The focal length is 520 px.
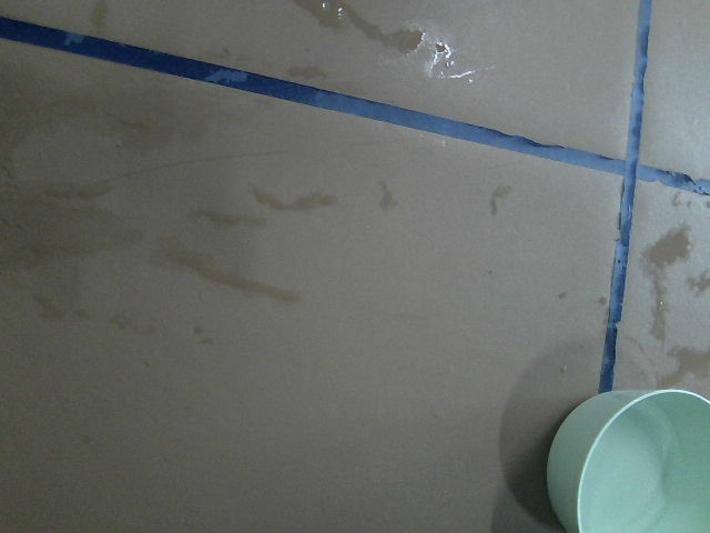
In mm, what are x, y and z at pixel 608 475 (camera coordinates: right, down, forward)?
(161, 132, 328)

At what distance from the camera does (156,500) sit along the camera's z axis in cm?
26.4

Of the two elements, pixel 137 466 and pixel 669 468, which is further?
pixel 669 468

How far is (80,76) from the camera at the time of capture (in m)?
0.25

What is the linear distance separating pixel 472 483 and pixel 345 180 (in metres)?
0.20

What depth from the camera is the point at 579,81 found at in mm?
329

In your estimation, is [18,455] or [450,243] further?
[450,243]

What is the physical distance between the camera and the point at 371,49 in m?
0.29

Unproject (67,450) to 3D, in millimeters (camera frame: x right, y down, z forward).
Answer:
(-142, 89, 253)

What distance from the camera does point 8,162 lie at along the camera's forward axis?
0.804 feet

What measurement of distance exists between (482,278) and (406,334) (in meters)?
0.06

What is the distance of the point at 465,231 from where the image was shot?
308mm

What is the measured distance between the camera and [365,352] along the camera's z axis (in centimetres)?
29.3

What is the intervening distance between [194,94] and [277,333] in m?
0.13

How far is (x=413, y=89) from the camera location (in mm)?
299

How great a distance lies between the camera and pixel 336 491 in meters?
0.29

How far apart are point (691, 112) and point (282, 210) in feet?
0.95

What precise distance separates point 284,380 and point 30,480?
0.427 feet

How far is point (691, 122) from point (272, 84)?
28.6 cm

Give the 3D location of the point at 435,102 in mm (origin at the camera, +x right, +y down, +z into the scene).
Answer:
(47, -98, 303)

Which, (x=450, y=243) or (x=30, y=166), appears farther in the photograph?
(x=450, y=243)

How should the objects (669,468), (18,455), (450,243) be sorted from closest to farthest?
(18,455)
(450,243)
(669,468)

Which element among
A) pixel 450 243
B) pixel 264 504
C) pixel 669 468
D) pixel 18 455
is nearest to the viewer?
pixel 18 455
